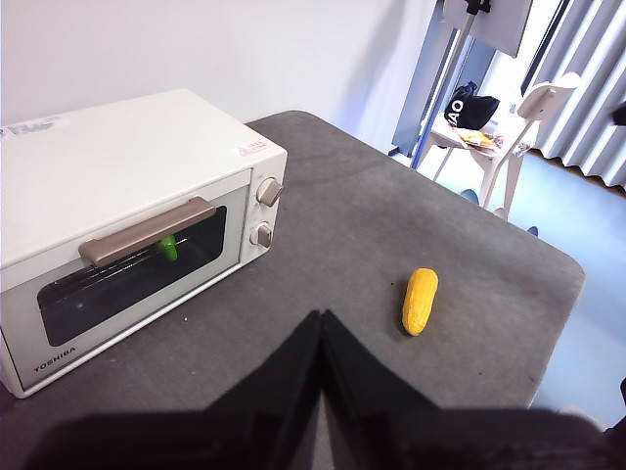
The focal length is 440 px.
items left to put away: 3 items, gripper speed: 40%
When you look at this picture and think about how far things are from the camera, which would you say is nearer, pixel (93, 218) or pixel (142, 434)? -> Pixel (142, 434)
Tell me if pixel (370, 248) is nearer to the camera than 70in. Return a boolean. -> True
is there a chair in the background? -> Yes, a white one.
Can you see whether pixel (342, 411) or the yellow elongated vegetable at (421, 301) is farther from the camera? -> The yellow elongated vegetable at (421, 301)
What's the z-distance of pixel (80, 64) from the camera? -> 26.9in
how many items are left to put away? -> 3 items
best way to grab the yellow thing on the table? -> Close the gripper gently across its narrow middle and lift straight up.
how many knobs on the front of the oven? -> There are two knobs on the front.
